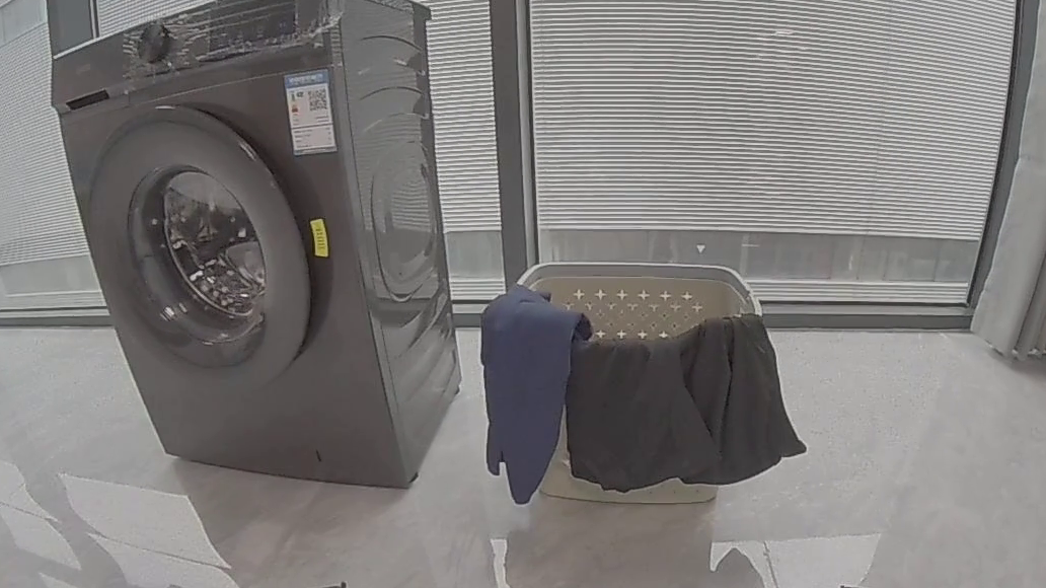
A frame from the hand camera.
Which border of the frame, right or left, lies nearest the black garment located at (x=688, y=408)? Answer: Right.
Scanning this image right to left, as in Arabic, would you reach the black garment located at (x=688, y=408) before or after the centre? Answer: Before.
